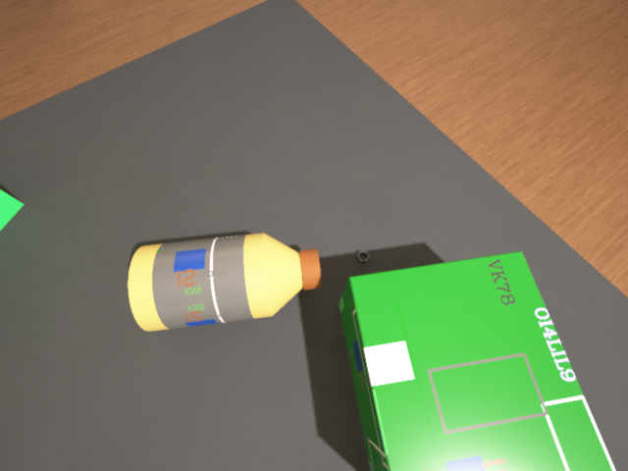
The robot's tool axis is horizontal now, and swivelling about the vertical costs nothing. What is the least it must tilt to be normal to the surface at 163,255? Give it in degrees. 66 deg
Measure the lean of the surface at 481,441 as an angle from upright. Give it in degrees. 90 deg
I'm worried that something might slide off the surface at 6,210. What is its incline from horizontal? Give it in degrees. 90 deg
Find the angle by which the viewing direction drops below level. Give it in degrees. 67 deg
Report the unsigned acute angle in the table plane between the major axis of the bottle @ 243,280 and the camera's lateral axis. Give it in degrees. 7 deg
